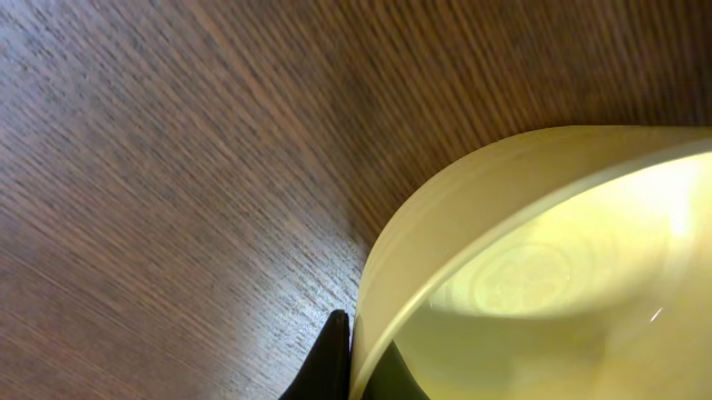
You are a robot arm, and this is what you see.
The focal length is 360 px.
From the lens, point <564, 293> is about 0.12 m away.
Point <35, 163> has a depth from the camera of 0.09 m.
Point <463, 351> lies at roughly 0.12 m from the camera.
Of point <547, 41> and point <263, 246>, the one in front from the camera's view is point <547, 41>.
